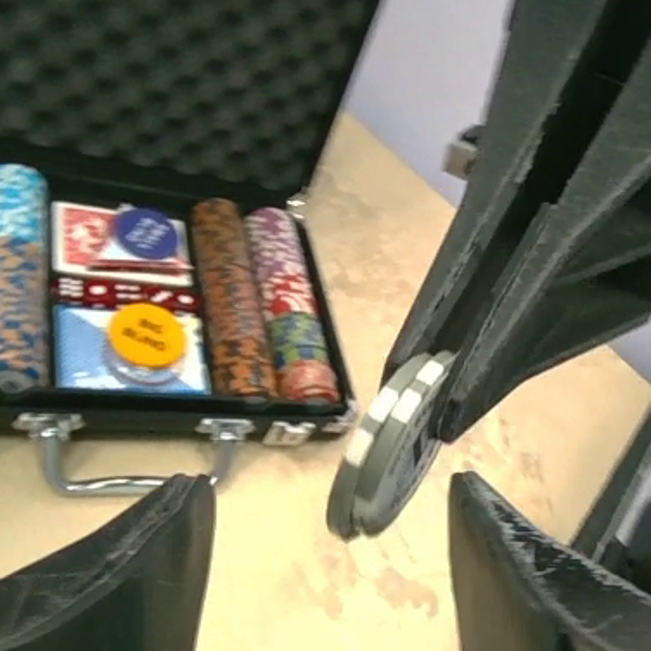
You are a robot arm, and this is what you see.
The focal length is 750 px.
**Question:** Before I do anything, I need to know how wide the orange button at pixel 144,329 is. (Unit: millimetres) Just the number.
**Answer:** 47

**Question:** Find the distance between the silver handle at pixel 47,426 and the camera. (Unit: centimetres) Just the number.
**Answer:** 41.4

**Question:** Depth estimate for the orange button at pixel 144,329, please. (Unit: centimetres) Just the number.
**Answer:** 47.4

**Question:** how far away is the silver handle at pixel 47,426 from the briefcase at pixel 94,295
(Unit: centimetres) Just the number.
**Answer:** 10.8

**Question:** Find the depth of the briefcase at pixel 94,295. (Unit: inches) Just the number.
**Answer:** 19.1

